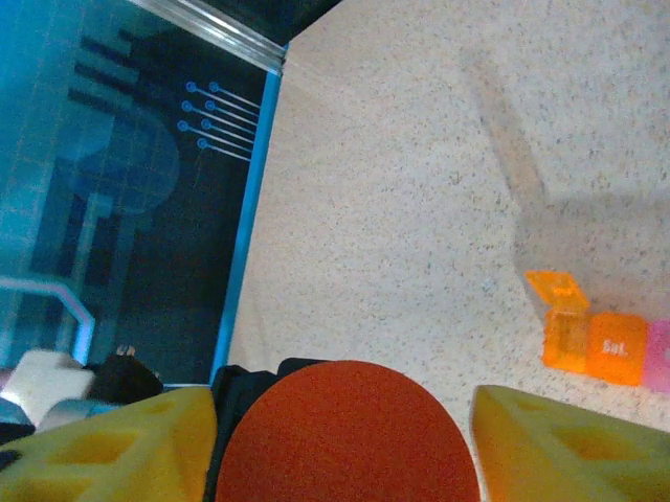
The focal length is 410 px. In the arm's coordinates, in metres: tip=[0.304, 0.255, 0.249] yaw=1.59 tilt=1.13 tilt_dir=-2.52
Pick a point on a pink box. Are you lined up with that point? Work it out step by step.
Pink box: at (650, 379)
Spot straight below the gripper: (342, 407)
Offset right in the picture ≈ 0.004 m
Offset up in the picture ≈ 0.016 m
Picture right, in the arm's axes = (cos(yaw), sin(yaw)) = (cos(1.59), sin(1.59)) = (-0.019, 1.000)
Picture up, in the arm's axes = (-sin(yaw), cos(yaw)) = (-1.000, -0.019)
Move = offset right × picture right + offset up × picture up = 0.004 × (-0.019, 1.000) + 0.016 × (-1.000, -0.019) = (-0.016, 0.004) m
Goal = tip + move = (0.304, 0.255) + (-0.016, 0.004) = (0.288, 0.259) m
Length of the move = √((-0.016)² + 0.004²) = 0.016 m
Lined up (within 0.02 m)? 0.016 < 0.02, so yes
